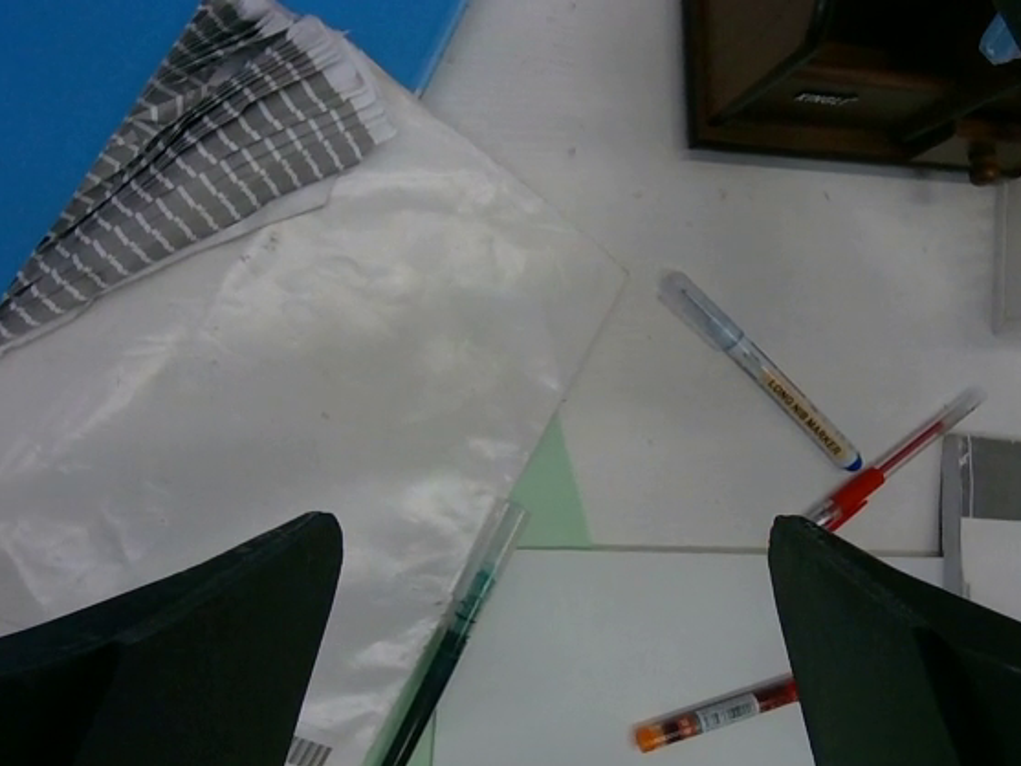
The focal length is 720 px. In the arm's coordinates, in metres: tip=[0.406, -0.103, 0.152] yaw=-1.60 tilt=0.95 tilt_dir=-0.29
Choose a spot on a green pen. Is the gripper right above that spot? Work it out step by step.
Green pen: at (437, 669)
Spot straight below the gripper: (446, 498)
Gap right in the picture: about -0.003 m
Gap up in the picture: about -0.069 m
Picture right, in the arm's axes = (cos(yaw), sin(yaw)) = (cos(-1.60), sin(-1.60)) = (-0.029, -1.000)
Picture up, in the arm's axes = (-sin(yaw), cos(yaw)) = (1.000, -0.029)
Move = gap right * picture right + gap up * picture up = -0.003 * (-0.029, -1.000) + (-0.069) * (1.000, -0.029) = (-0.069, 0.005) m
Goal = tip + move = (0.406, -0.103) + (-0.069, 0.005) = (0.337, -0.098) m
Length of the move = sqrt((-0.069)^2 + 0.005^2) = 0.069 m
Lined up (within 0.02 m)? 0.069 >= 0.02, so no
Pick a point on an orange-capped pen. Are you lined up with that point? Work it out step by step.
Orange-capped pen: at (713, 710)
Spot straight below the gripper: (446, 498)
Gap right in the picture: about 0.123 m
Gap up in the picture: about -0.100 m
Picture right, in the arm's axes = (cos(yaw), sin(yaw)) = (cos(-1.60), sin(-1.60)) = (-0.029, -1.000)
Picture up, in the arm's axes = (-sin(yaw), cos(yaw)) = (1.000, -0.029)
Move = gap right * picture right + gap up * picture up = 0.123 * (-0.029, -1.000) + (-0.100) * (1.000, -0.029) = (-0.104, -0.120) m
Goal = tip + move = (0.406, -0.103) + (-0.104, -0.120) = (0.302, -0.223) m
Length of the move = sqrt((-0.104)^2 + (-0.120)^2) = 0.159 m
Lined up (within 0.02 m)? 0.159 >= 0.02, so no
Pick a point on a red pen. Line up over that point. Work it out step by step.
Red pen: at (899, 459)
Spot straight below the gripper: (446, 498)
Gap right in the picture: about 0.231 m
Gap up in the picture: about 0.015 m
Picture right, in the arm's axes = (cos(yaw), sin(yaw)) = (cos(-1.60), sin(-1.60)) = (-0.029, -1.000)
Picture up, in the arm's axes = (-sin(yaw), cos(yaw)) = (1.000, -0.029)
Move = gap right * picture right + gap up * picture up = 0.231 * (-0.029, -1.000) + 0.015 * (1.000, -0.029) = (0.008, -0.231) m
Goal = tip + move = (0.406, -0.103) + (0.008, -0.231) = (0.414, -0.334) m
Length of the move = sqrt(0.008^2 + (-0.231)^2) = 0.231 m
Already lined up (within 0.02 m)? 0.231 >= 0.02, so no
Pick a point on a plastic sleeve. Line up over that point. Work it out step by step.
Plastic sleeve: at (303, 405)
Spot straight below the gripper: (446, 498)
Gap right in the picture: about -0.053 m
Gap up in the picture: about 0.033 m
Picture right, in the arm's axes = (cos(yaw), sin(yaw)) = (cos(-1.60), sin(-1.60)) = (-0.029, -1.000)
Picture up, in the arm's axes = (-sin(yaw), cos(yaw)) = (1.000, -0.029)
Move = gap right * picture right + gap up * picture up = -0.053 * (-0.029, -1.000) + 0.033 * (1.000, -0.029) = (0.035, 0.052) m
Goal = tip + move = (0.406, -0.103) + (0.035, 0.052) = (0.441, -0.051) m
Length of the move = sqrt(0.035^2 + 0.052^2) = 0.063 m
Already lined up (within 0.02 m)? 0.063 >= 0.02, so no
